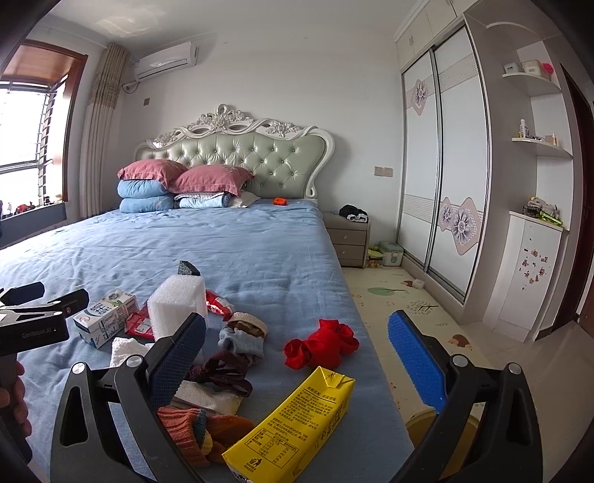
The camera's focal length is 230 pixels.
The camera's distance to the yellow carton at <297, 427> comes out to 0.12 m.
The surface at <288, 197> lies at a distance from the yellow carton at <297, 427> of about 2.02 m.
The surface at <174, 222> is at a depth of 1.08 m.
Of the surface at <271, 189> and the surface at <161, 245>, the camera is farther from the surface at <271, 189>.
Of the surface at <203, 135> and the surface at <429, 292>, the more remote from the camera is the surface at <203, 135>.
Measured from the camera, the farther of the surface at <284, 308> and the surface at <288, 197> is the surface at <288, 197>.
